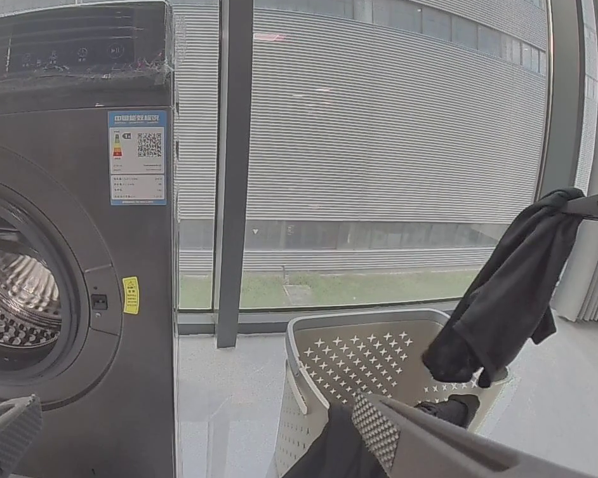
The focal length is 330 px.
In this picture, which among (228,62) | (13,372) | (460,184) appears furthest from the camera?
(460,184)

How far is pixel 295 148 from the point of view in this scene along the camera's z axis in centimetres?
105.7

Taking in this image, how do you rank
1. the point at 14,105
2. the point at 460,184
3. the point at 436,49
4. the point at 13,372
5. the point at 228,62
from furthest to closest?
the point at 460,184, the point at 436,49, the point at 228,62, the point at 13,372, the point at 14,105

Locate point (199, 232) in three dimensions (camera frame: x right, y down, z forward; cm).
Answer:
(-31.7, -2.0, 103.3)

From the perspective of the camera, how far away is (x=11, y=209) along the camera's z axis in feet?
0.976

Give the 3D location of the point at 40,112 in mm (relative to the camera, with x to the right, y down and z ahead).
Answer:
(-275, -145, 272)

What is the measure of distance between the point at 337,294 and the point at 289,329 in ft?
2.393

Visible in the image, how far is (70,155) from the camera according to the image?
30.1 cm

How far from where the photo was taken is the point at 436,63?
44.00 inches

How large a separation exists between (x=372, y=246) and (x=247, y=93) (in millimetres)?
736

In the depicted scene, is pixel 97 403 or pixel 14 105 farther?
pixel 97 403

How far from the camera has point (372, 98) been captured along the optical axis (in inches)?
42.62

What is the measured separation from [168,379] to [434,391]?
0.589 metres

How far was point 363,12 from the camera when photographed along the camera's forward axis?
0.971m

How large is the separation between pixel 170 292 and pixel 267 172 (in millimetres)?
720

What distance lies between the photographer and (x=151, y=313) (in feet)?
1.298

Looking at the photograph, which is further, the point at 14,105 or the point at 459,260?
the point at 459,260

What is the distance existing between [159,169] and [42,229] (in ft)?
0.568

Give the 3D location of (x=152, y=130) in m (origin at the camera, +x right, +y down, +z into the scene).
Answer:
(-0.156, -0.122, 0.327)

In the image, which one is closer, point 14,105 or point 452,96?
point 14,105

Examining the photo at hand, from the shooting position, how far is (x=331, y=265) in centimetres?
125.1

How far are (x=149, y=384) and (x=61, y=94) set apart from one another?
416 millimetres

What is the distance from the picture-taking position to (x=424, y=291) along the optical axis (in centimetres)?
145.7
